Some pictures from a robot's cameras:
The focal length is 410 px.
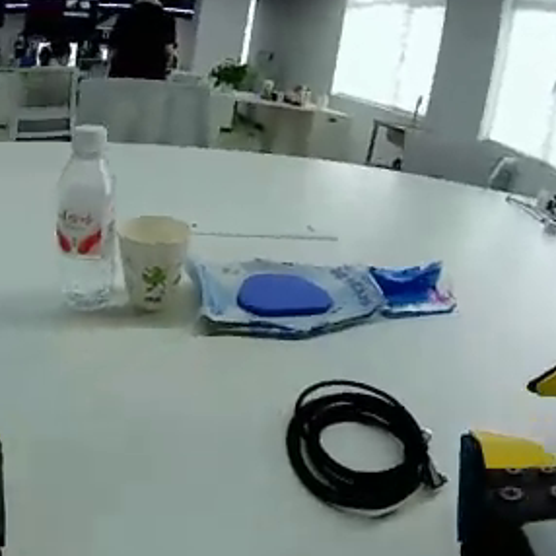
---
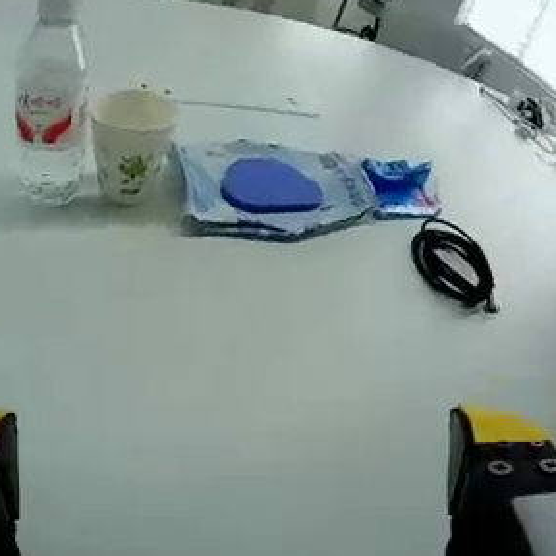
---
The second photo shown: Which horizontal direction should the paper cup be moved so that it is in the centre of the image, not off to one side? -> Right.
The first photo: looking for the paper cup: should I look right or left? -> Left.
